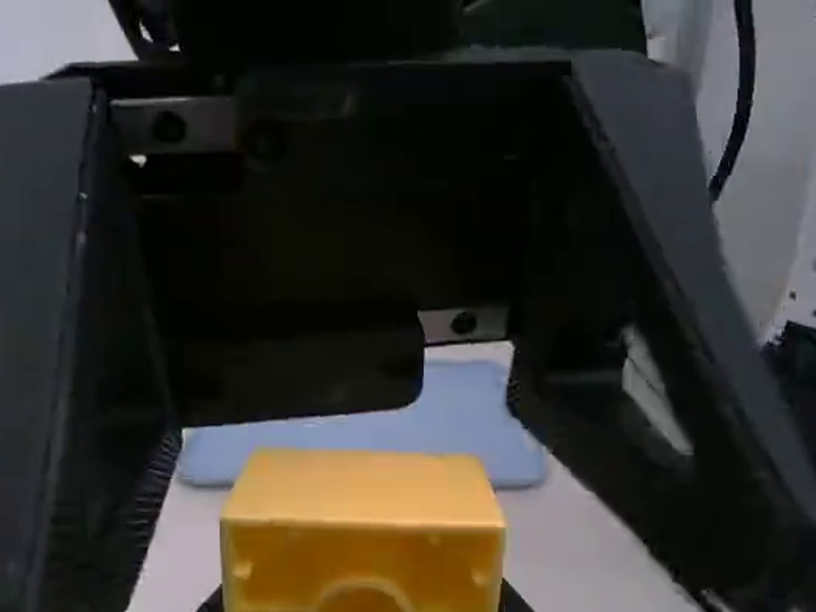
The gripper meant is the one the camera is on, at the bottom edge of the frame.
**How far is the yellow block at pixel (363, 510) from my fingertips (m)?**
0.027 m

